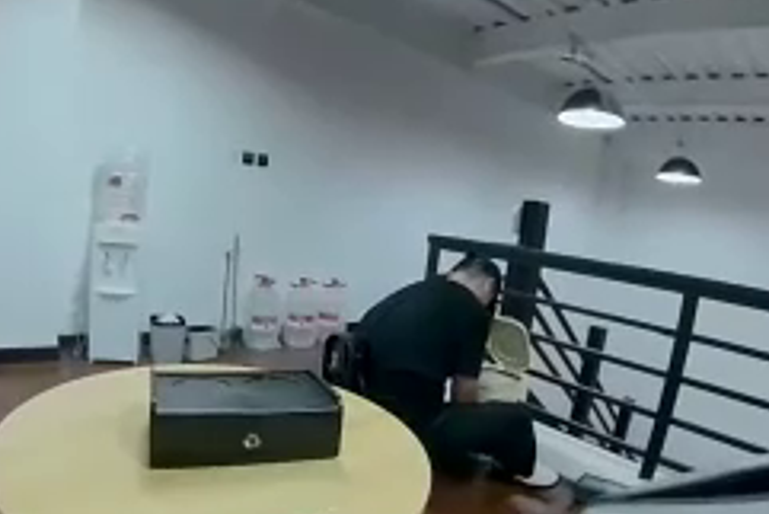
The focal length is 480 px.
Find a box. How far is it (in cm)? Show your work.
Location: (240, 416)
Edges: (151, 418), (339, 418)
Size in pixels = 339 - 151 = 188 px
True size ≈ 22.9 cm
Depth = focal length × true size / size in pixels = 480 × 22.9 / 188 = 58.5 cm
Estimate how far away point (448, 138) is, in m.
4.278
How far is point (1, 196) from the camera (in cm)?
234.2
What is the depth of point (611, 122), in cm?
316.0
